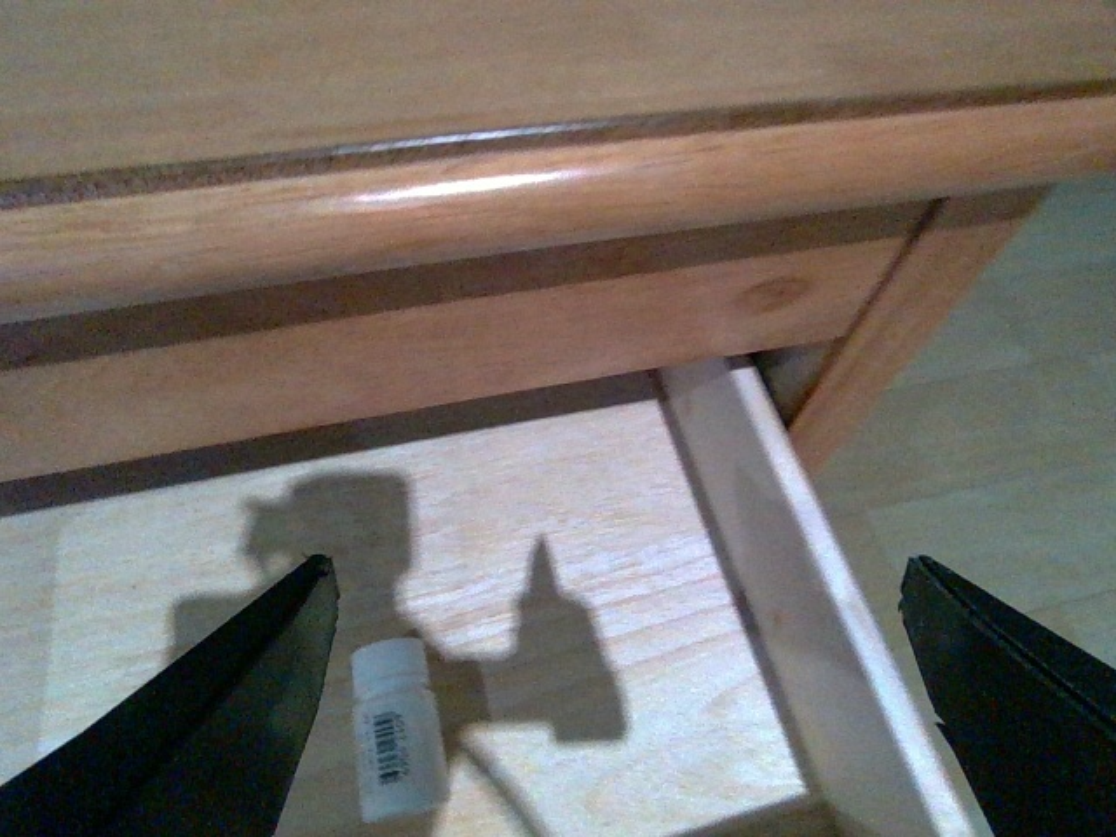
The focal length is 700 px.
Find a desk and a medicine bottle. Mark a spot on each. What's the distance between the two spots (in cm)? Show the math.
Desk: pixel (522, 192), depth ≈ 13.0 cm
Medicine bottle: pixel (398, 728), depth ≈ 23.5 cm
Difference across the image ≈ 15.4 cm
Depth difference = 23.5 - 13.0 = 10.5 cm
Total distance = √(difference across the image² + depth difference²) = √(15.4² + 10.5²) = 18.6 cm
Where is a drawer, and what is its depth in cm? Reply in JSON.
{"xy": [766, 558], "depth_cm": 27.4}
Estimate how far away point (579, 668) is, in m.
0.285
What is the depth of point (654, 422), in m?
0.341
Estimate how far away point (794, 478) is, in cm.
25.0
